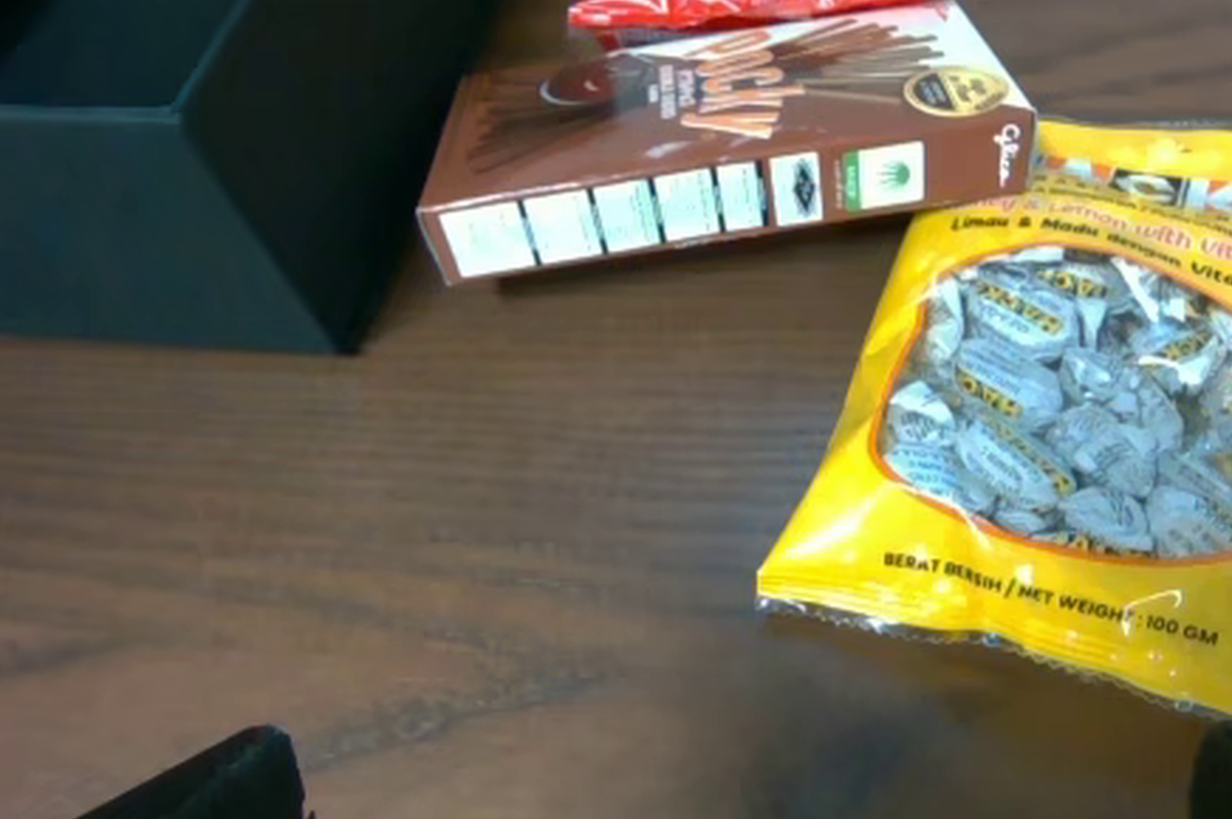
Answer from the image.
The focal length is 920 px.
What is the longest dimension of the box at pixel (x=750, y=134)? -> 14.3 cm
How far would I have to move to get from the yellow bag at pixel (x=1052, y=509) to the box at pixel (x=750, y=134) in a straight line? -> 11.2 cm
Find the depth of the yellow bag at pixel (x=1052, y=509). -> 17.9 cm
